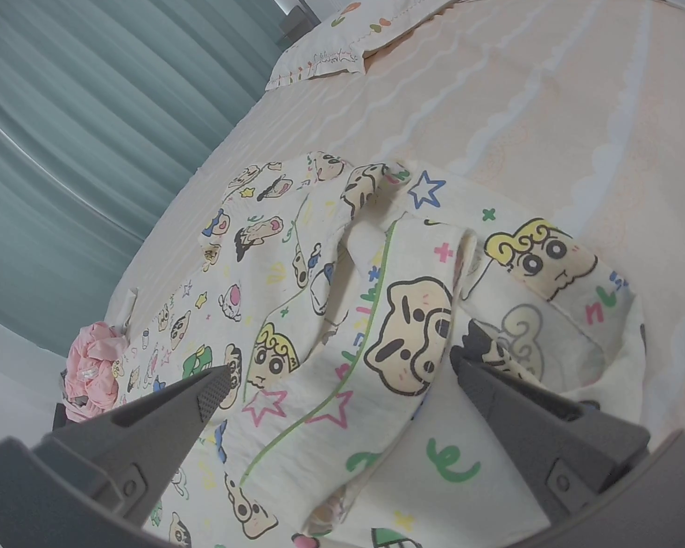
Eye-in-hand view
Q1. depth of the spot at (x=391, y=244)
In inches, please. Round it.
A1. 4 in.

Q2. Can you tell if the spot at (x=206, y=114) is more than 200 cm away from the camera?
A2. No.

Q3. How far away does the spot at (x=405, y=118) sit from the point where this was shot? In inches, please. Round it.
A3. 8 in.

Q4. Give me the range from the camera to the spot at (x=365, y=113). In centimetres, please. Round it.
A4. 25 cm.

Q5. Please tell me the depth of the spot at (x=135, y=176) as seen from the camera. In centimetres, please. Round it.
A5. 107 cm.

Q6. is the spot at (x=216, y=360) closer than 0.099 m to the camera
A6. No.

